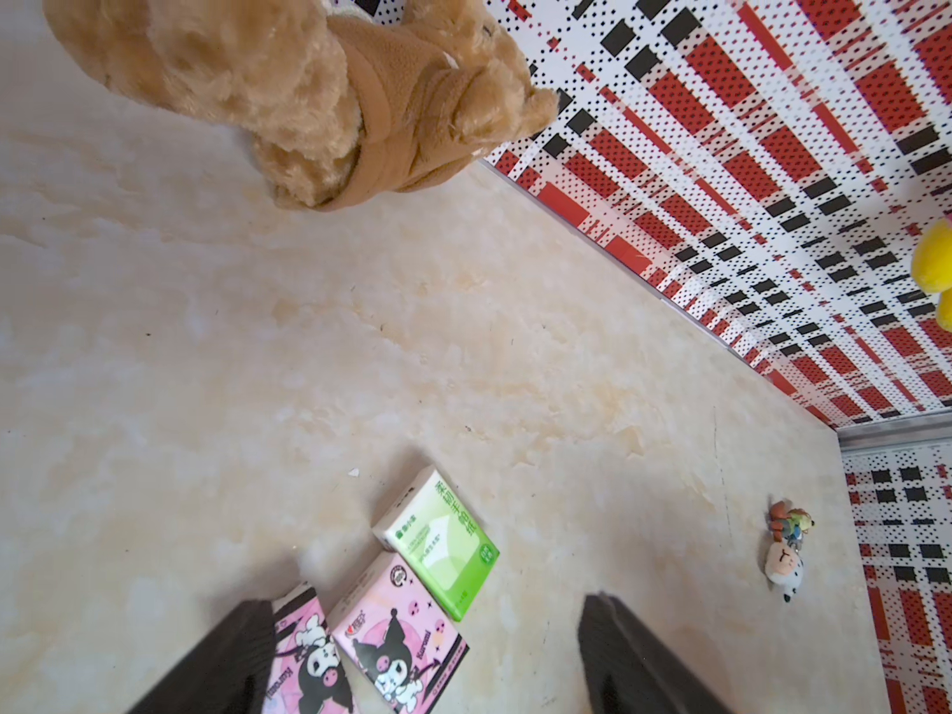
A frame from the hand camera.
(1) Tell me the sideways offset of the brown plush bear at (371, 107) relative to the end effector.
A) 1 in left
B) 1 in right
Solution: A) 1 in left
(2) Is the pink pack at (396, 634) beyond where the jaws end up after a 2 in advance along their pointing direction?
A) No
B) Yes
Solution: B) Yes
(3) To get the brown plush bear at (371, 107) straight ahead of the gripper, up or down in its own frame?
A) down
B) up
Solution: B) up
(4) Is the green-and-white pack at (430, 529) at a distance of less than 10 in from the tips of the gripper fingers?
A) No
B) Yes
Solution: B) Yes
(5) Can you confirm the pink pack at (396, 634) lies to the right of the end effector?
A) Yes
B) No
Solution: B) No
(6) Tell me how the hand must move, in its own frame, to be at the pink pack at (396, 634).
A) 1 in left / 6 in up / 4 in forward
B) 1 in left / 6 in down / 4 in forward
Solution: B) 1 in left / 6 in down / 4 in forward
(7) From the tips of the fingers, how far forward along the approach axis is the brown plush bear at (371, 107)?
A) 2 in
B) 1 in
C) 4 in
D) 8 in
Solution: D) 8 in
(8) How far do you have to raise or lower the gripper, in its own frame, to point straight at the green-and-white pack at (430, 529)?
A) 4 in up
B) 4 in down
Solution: B) 4 in down
